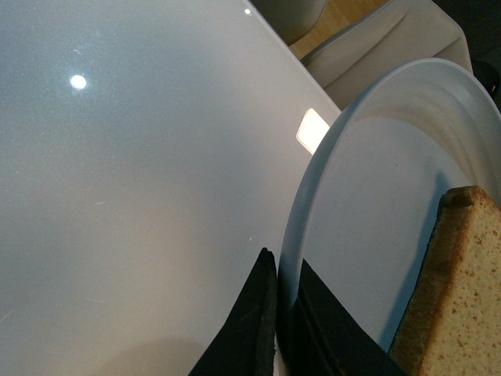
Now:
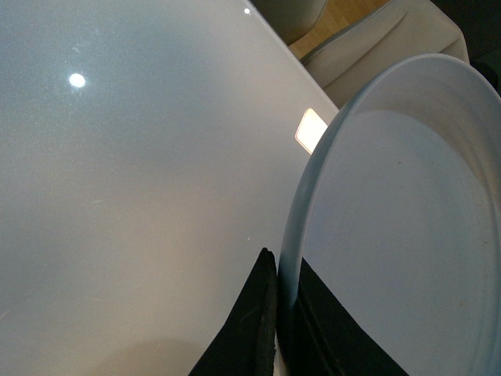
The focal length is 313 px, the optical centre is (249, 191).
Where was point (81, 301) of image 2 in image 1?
[82, 302]
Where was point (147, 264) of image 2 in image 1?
[149, 265]
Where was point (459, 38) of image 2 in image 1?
[460, 37]
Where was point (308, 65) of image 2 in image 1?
[308, 65]
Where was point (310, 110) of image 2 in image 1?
[311, 110]
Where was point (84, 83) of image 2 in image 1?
[85, 85]
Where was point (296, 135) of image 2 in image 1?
[297, 135]
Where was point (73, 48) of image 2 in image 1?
[75, 50]
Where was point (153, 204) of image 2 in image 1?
[154, 204]
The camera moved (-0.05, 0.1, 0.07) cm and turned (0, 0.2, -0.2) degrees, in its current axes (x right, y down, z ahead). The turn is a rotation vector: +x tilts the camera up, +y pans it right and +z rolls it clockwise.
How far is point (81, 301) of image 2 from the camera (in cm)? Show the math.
In image 1: (82, 302)
Lens distortion: small
With the camera's turn undone = (82, 302) rotated by (0, -0.2, 0.2) degrees = (80, 302)
Shift in x = 80 − 81 = -1 px, too small to triangulate
Depth ≈ 30.0 cm
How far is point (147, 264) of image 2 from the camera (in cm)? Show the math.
In image 1: (149, 265)
Lens distortion: small
With the camera's turn undone = (149, 265) rotated by (0, -0.2, 0.2) degrees = (148, 265)
Shift in x = 148 − 147 = 1 px, too small to triangulate
Depth ≈ 34.5 cm
